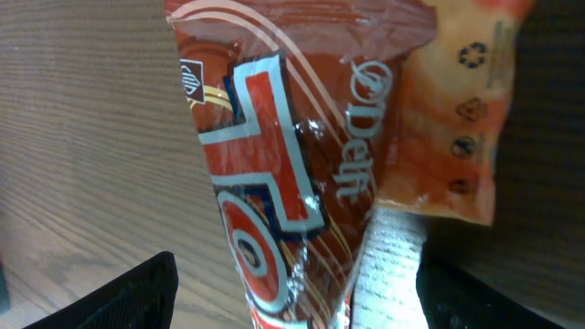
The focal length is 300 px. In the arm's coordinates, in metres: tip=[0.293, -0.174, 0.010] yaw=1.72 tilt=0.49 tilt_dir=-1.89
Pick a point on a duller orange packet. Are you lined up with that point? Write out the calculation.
Duller orange packet: at (457, 119)
Where the gripper would land: (291, 269)
Error right in the picture ≈ 0.040 m
Error up in the picture ≈ 0.051 m
Picture right, in the arm's axes = (cos(yaw), sin(yaw)) = (cos(1.72), sin(1.72)) = (-0.149, 0.989)
Picture up, in the arm's axes = (-sin(yaw), cos(yaw)) = (-0.989, -0.149)
Move = error right · picture right + error up · picture up = 0.040 · (-0.149, 0.989) + 0.051 · (-0.989, -0.149) = (-0.056, 0.032) m
Target = tip + move = (0.293, -0.174) + (-0.056, 0.032) = (0.237, -0.142) m
Length of the move = √((-0.056)² + 0.032²) = 0.064 m
Lined up (within 0.02 m)? 0.064 ≥ 0.02, so no
